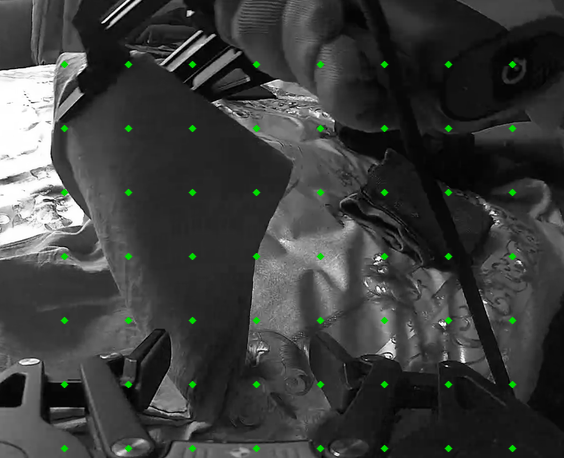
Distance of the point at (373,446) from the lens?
approximately 2.4 inches
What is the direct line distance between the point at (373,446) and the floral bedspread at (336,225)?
approximately 15.2 inches
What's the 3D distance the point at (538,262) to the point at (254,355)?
approximately 19.9 inches
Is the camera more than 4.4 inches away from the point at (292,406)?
yes
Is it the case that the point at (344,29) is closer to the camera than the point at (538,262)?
yes
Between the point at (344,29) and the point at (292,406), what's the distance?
approximately 8.2 inches
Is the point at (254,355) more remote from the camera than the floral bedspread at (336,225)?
no
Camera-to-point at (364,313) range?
approximately 12.7 inches
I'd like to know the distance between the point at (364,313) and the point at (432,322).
approximately 3.6 inches
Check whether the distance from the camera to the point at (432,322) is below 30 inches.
yes
